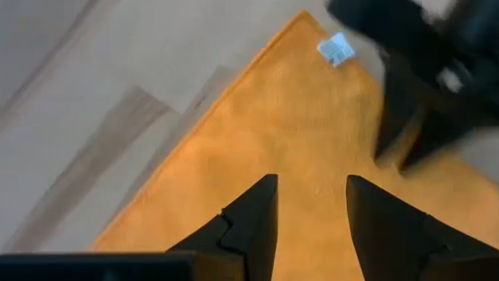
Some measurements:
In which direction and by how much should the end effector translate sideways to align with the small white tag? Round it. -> 3 cm right
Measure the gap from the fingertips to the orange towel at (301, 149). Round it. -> 14 cm
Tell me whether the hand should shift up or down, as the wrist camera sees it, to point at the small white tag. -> up
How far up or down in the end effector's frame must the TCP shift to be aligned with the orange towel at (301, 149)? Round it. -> 4 cm down
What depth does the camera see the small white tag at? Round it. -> 26 cm
